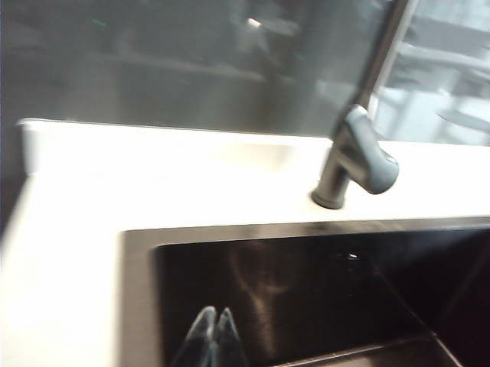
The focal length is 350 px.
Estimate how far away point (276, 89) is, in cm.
43.8
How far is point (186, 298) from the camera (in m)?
0.336
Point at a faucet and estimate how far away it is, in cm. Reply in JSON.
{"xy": [356, 158], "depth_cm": 35.3}
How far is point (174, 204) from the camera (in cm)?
37.1
